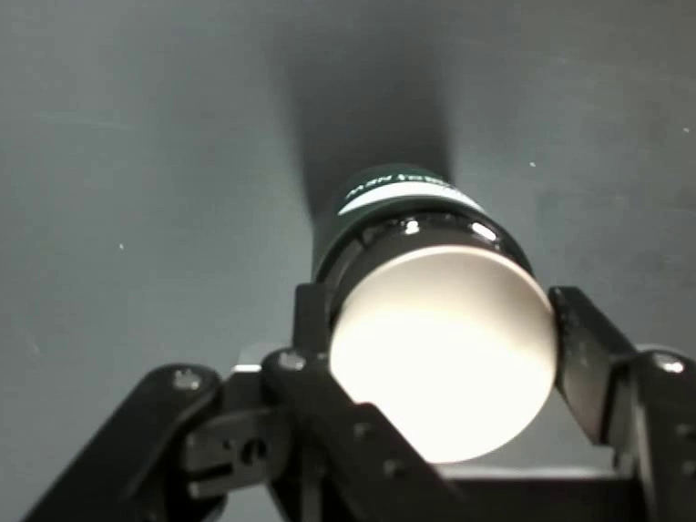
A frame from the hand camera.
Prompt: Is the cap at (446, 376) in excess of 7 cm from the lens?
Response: Yep

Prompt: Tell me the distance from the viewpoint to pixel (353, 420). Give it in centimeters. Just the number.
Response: 9.9

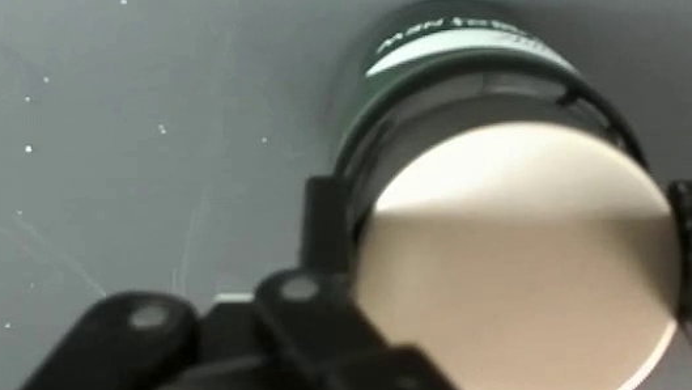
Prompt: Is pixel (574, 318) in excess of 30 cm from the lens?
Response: Nope

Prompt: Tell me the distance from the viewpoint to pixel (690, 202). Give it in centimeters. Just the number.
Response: 15.7

